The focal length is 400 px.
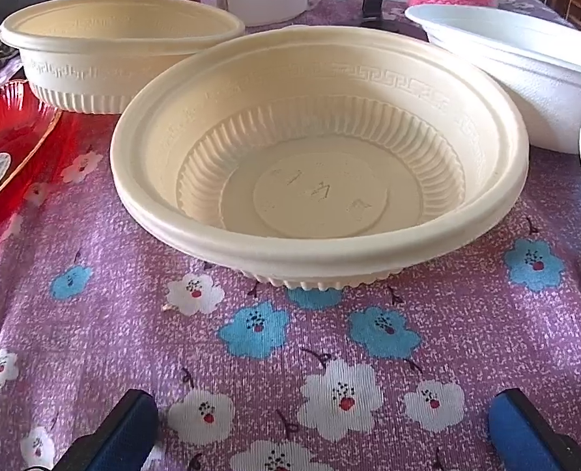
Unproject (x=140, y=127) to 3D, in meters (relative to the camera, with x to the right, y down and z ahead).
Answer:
(-0.056, -0.041, 0.139)

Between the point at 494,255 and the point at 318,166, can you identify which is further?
the point at 318,166

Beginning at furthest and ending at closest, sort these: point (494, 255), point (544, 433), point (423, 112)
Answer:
point (423, 112) > point (494, 255) > point (544, 433)

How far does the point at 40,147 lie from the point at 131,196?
12.5 centimetres

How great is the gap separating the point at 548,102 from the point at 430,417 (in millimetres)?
132

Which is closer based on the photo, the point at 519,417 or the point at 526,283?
the point at 519,417

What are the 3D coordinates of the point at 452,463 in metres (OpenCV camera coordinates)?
(0.046, 0.065, 0.095)

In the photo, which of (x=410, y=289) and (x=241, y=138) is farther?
(x=241, y=138)

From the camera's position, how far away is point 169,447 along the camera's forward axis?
0.346 feet

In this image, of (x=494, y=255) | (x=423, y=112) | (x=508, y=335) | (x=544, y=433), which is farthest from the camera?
(x=423, y=112)

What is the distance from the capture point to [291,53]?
18.1 centimetres

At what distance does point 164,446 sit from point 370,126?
162 millimetres

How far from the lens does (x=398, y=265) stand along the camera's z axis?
0.09 metres

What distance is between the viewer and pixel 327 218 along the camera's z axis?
0.16m

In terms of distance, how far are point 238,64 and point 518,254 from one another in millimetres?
148

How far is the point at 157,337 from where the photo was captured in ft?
0.43

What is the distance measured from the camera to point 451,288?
134mm

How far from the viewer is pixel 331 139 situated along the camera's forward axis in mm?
192

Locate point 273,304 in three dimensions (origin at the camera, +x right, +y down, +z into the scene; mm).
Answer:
(-6, 24, 136)

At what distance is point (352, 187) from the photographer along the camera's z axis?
0.561 feet

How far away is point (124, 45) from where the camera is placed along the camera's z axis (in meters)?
0.15

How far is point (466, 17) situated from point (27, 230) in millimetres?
285

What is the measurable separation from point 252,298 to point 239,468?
0.192 feet
